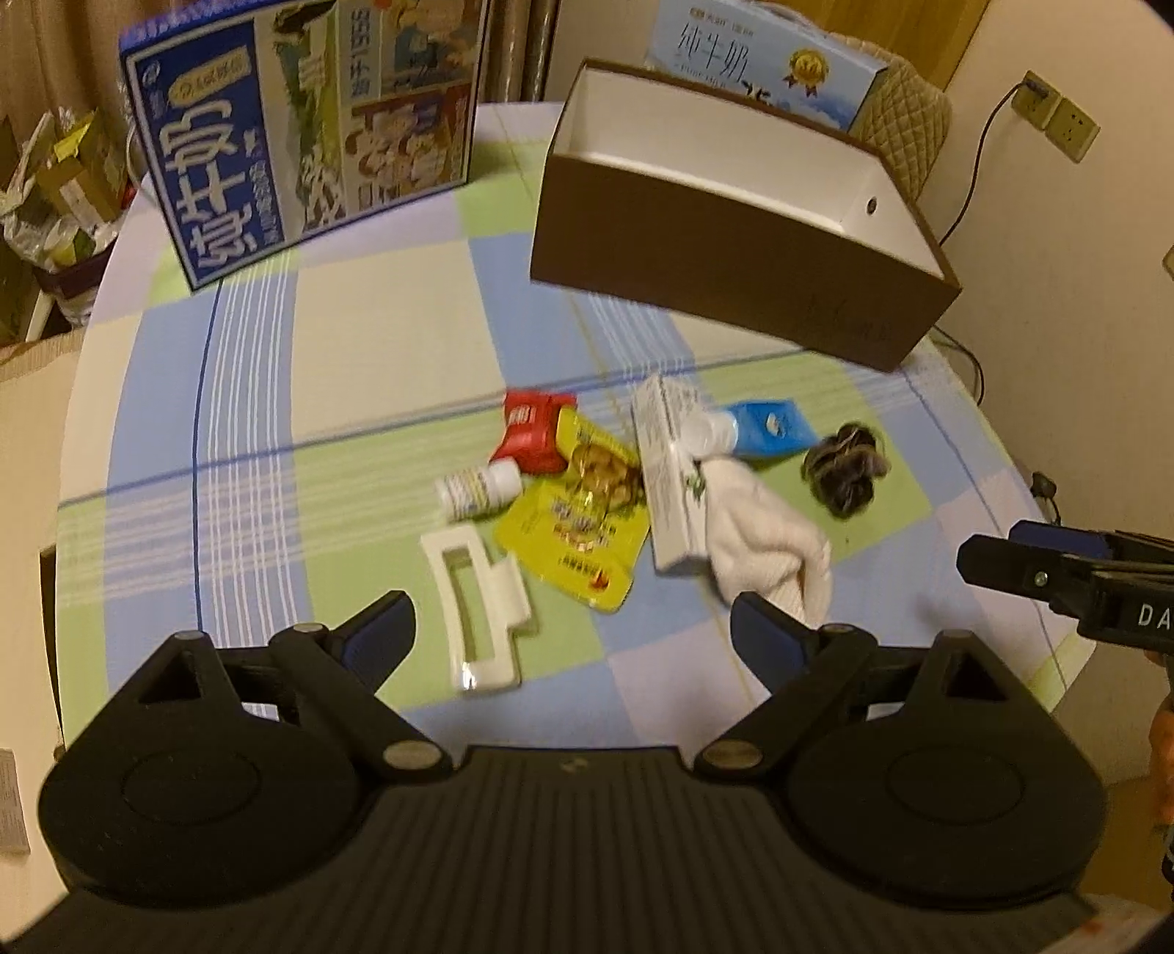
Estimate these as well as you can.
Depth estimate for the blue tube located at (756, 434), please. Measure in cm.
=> Around 33.6 cm.
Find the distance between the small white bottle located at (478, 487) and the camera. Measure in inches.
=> Looks like 11.8 in.
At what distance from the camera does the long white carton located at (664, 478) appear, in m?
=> Close to 0.318 m.
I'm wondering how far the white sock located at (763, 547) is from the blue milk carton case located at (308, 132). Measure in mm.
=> Around 424 mm, point to point.
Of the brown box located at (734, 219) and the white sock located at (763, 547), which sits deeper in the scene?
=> The brown box is farther.
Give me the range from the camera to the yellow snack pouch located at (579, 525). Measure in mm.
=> Somewhere near 313 mm.
